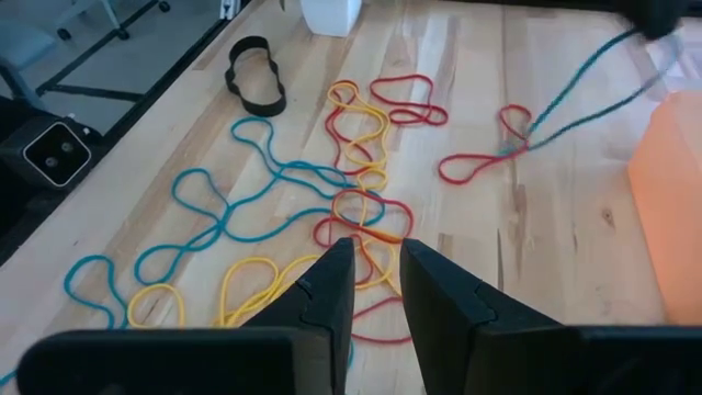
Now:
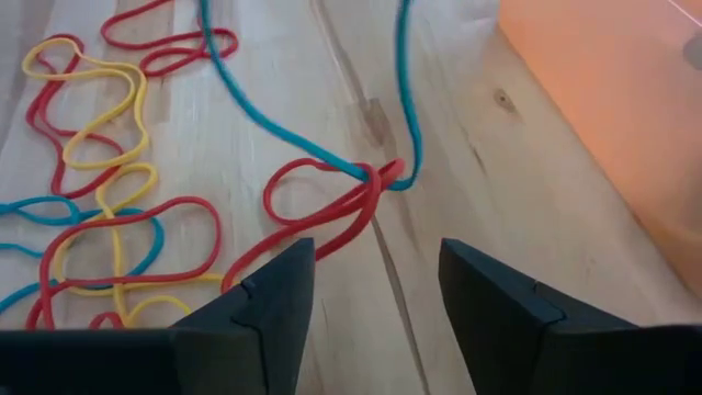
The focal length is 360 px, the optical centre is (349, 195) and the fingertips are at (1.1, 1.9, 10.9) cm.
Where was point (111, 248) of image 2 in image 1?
[362, 207]
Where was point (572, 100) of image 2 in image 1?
[655, 235]
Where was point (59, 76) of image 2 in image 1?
[343, 105]
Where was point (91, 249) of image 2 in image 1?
[352, 203]
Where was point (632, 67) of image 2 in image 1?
[694, 229]
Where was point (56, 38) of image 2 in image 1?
[345, 83]
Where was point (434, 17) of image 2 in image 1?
[583, 147]
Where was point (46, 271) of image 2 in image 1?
[334, 205]
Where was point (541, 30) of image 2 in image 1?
[652, 184]
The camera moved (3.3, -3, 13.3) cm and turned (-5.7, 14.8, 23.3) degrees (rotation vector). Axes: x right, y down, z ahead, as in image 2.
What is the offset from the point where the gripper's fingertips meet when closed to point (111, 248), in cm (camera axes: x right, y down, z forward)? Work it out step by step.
In image 1: (362, 207)
Lens distortion: small
With the camera's turn undone = (362, 207) rotated by (5.7, -14.8, -23.3) degrees = (267, 185)
Shift in x = 267 - 111 = 156 px
Pixels from centre = 267 - 349 = -82 px
Depth = (focal length × move right - pixels from centre × move ahead) / shift = (360 × 3.3 - (-82) × 13.3) / 156 = (1188 - (-1090.6)) / 156 = 2278.6 / 156 = 14.6 cm
Right of the camera ≈ -9.8 cm
Down from the camera ≈ 2.2 cm
From the fingertips = (right, down, depth) - fingertips = (-9.8, 2.2, 14.6) - (1.1, 1.9, 10.9) = (-10.9, 0.3, 3.7) cm
Between the fingers? no
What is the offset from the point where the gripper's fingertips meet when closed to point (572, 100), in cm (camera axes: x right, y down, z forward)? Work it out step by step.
In image 1: (655, 235)
Lens distortion: too large to triangulate
Depth by eye ≈ 16.7 cm
Right of the camera ≈ 10.5 cm
Down from the camera ≈ -4.5 cm
From the fingertips = (right, down, depth) - fingertips = (10.5, -4.5, 16.7) - (1.1, 1.9, 10.9) = (9.4, -6.4, 5.8) cm
Between the fingers? no
